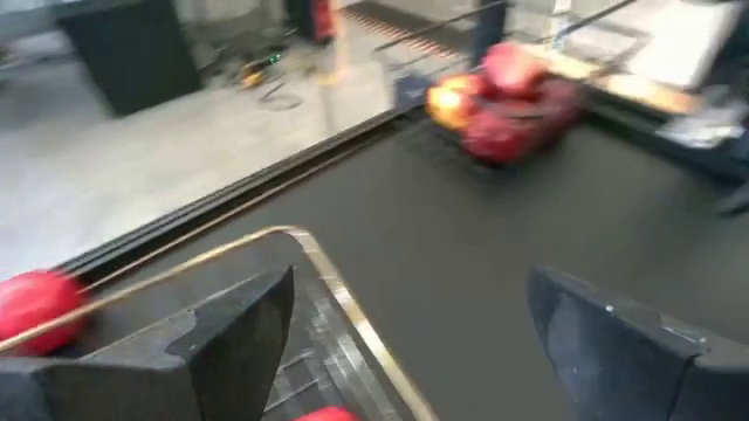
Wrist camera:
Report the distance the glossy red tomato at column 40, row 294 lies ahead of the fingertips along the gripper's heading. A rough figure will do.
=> around 17 centimeters
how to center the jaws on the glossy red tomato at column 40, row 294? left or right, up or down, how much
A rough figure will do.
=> left 29 centimeters, down 11 centimeters
